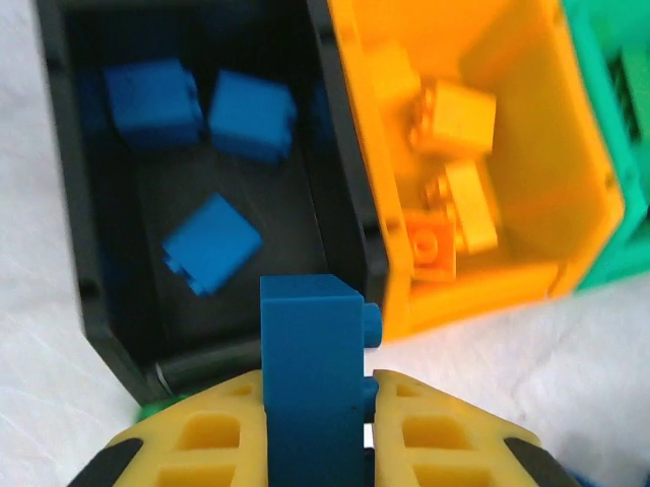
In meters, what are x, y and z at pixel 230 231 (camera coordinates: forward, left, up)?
(0.201, 0.045, 0.007)

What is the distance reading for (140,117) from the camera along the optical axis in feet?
0.660

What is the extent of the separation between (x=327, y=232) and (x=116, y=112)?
0.125m

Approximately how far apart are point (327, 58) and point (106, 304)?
0.136m

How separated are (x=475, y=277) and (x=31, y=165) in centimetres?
25.3

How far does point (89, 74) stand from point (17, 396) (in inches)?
6.60

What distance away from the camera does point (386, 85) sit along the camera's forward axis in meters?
0.226

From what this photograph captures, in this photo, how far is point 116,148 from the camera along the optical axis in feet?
0.649

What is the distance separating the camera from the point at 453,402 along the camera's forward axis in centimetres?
7.5

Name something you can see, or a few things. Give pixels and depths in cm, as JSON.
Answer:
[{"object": "blue brick", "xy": [310, 350], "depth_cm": 7.0}, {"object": "black bin", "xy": [344, 203], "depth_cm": 17.9}, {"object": "orange bin", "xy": [538, 91], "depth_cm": 21.4}]

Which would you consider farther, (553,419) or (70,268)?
(553,419)

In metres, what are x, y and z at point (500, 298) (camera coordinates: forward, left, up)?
(0.217, -0.099, -0.029)

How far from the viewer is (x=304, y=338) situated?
2.74 inches

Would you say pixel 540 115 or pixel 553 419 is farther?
pixel 553 419

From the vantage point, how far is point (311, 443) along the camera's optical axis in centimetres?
7.2

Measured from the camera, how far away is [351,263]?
0.613ft

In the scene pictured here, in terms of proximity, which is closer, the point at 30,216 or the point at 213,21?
the point at 213,21

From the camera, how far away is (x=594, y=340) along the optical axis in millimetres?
268
